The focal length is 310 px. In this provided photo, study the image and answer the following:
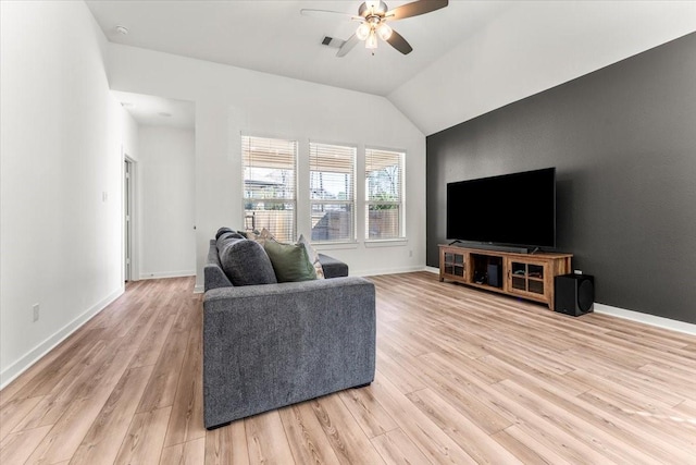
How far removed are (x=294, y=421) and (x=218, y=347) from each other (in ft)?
1.81

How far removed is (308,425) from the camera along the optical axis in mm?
1544

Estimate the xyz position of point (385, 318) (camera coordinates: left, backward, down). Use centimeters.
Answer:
(-39, -322, 90)

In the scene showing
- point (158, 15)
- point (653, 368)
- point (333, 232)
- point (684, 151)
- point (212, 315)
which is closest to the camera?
point (212, 315)

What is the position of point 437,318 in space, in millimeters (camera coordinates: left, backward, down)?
(-940, -3207, 900)

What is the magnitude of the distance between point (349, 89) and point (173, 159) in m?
3.38

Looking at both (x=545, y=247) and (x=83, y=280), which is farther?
(x=545, y=247)

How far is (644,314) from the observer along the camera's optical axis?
3045 millimetres

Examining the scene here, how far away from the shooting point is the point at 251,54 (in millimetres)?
4215

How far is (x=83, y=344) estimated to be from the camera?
2561mm

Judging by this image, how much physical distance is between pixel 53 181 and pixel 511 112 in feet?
17.3

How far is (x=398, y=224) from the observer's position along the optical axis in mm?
5910

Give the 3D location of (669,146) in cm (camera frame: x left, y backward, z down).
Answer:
(-302, -288, -81)

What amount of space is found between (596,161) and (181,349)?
4578 millimetres

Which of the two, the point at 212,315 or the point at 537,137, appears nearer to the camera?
the point at 212,315

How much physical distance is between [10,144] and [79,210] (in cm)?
113

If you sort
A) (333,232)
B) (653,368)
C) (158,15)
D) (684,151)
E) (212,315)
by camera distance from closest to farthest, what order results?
1. (212,315)
2. (653,368)
3. (684,151)
4. (158,15)
5. (333,232)

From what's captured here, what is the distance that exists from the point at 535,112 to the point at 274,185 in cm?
385

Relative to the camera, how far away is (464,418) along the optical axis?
159 cm

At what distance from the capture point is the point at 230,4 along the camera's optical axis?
3209 mm

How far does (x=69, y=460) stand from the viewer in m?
1.31

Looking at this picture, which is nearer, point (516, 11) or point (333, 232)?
point (516, 11)

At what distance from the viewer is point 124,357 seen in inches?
91.6
